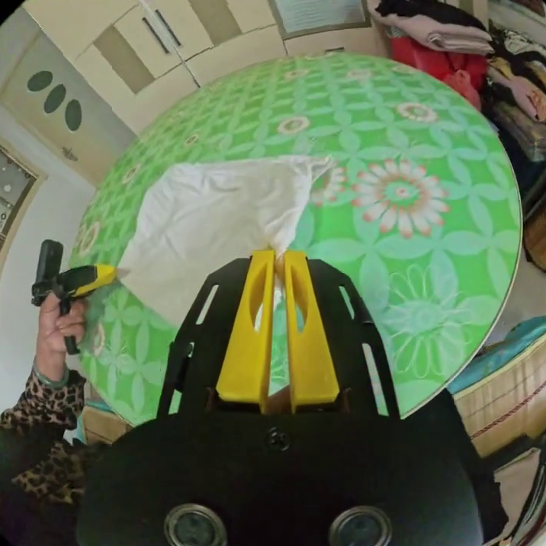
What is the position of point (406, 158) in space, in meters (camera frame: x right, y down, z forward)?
(0.167, -0.147, 0.218)

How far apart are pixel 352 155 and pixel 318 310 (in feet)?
0.81

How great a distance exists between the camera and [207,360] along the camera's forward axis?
0.07 meters

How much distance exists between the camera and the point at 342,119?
27.9cm

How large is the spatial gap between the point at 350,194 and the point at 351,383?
0.706 ft

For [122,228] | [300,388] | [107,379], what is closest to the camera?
[300,388]

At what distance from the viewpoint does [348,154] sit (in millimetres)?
247

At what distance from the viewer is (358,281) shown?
189 millimetres

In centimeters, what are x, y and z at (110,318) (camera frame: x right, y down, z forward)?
(-26.7, 7.0, 28.9)

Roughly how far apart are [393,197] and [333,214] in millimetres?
71

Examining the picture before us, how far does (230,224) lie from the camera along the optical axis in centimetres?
27.2

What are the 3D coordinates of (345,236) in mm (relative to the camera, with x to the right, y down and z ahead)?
(74, -37, 208)

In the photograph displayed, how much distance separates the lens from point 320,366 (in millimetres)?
65

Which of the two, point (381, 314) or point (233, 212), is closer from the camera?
point (381, 314)

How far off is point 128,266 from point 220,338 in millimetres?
313

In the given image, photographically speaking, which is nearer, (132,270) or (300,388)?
(300,388)

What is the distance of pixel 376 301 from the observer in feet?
0.58

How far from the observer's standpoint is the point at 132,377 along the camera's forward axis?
23.8 centimetres

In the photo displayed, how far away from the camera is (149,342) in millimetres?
247

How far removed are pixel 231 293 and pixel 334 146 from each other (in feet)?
0.89

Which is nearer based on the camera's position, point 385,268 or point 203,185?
point 385,268

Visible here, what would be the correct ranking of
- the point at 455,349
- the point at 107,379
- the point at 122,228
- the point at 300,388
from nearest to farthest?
1. the point at 300,388
2. the point at 455,349
3. the point at 107,379
4. the point at 122,228

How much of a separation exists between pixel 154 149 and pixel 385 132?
54.1 cm
